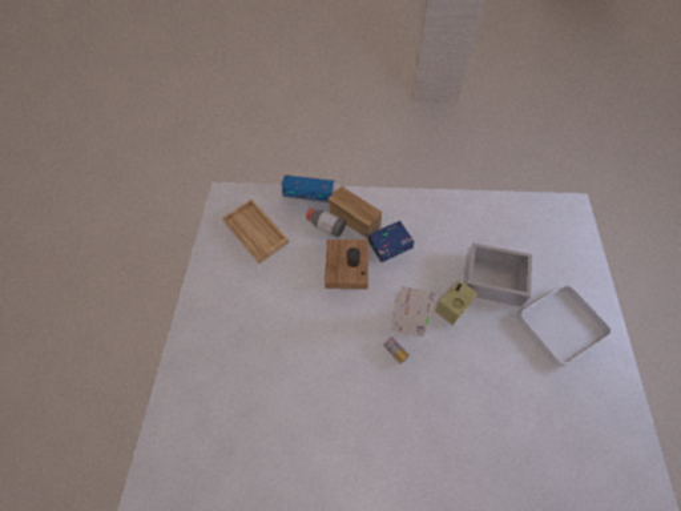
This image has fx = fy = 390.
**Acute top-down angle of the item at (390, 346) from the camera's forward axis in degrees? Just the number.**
35

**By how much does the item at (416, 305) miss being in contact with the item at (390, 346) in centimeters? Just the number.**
2.0

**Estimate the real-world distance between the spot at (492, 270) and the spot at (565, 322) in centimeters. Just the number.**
17.3

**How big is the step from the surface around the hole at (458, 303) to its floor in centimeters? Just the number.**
1.1

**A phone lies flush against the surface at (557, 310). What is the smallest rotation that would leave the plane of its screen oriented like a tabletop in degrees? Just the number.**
0

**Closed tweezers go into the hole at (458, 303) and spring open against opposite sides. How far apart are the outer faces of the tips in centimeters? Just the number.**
2.3

